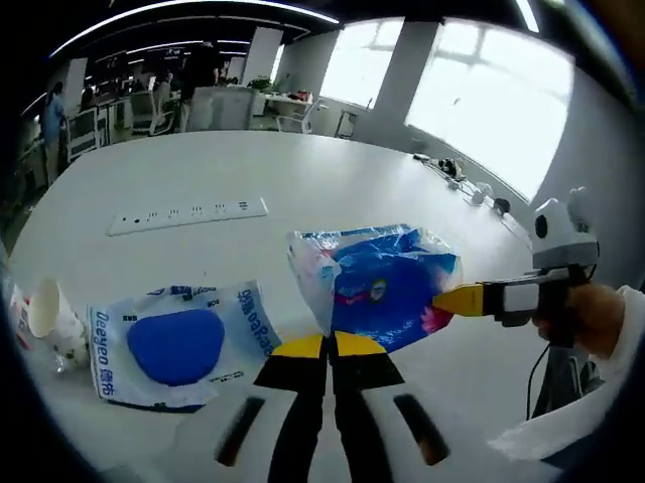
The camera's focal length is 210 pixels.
Q: The spot at (199, 311) further away than the spot at (225, 109)? Reply YES or NO.
A: NO
Q: The spot at (255, 280) further away than the spot at (483, 217)? Reply YES or NO.
A: NO
Q: The spot at (385, 280) further away than the spot at (308, 172)? Reply YES or NO.
A: NO
Q: Find the depth of the spot at (146, 214). (Unit: mm)
A: 261 mm
